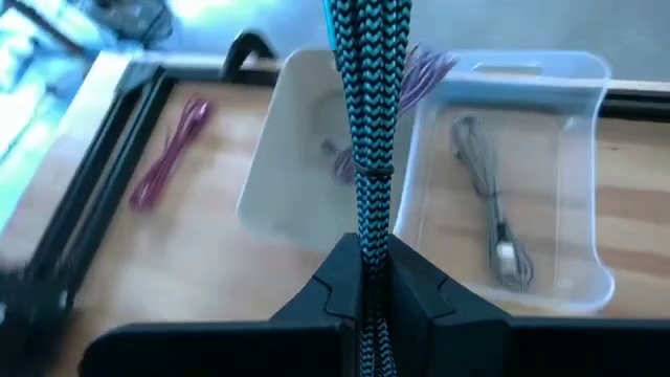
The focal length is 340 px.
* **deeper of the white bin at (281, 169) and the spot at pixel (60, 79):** the spot at pixel (60, 79)
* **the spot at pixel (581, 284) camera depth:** 28 cm
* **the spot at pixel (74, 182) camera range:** 45 cm
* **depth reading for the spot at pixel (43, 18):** 196 cm
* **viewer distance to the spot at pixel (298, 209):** 37 cm
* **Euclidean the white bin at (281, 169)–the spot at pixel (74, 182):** 32 cm
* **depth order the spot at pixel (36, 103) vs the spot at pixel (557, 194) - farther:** the spot at pixel (36, 103)
